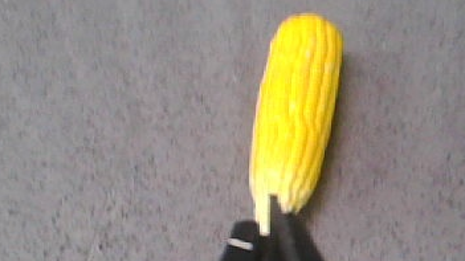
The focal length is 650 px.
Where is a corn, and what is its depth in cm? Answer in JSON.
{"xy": [297, 94], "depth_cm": 40.4}
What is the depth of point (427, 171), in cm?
40.9
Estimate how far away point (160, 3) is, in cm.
56.8
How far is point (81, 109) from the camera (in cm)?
46.6
